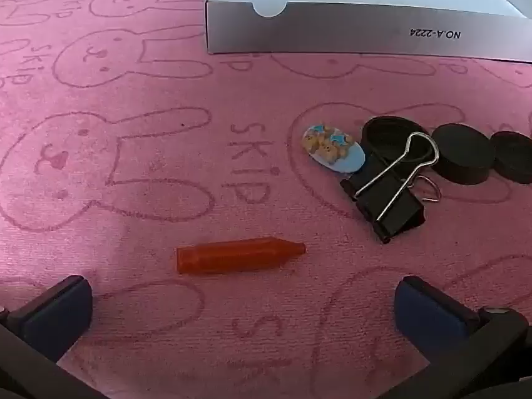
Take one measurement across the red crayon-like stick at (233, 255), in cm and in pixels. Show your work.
Actual span: about 4.7 cm
Edge pixels: (177, 262), (305, 248)
Apparent span = sqrt((305 - 177)^2 + (262 - 248)^2) = 129 px
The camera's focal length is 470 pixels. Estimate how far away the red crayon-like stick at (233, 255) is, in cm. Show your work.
Depth = focal length * actual span / apparent span = 470 * 4.7 / 129 = 17.1 cm
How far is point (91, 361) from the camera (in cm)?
13.8
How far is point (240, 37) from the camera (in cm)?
28.3
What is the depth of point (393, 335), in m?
0.146
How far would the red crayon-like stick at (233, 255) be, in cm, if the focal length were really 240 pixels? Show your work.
Depth = focal length * actual span / apparent span = 240 * 4.7 / 129 = 8.7 cm
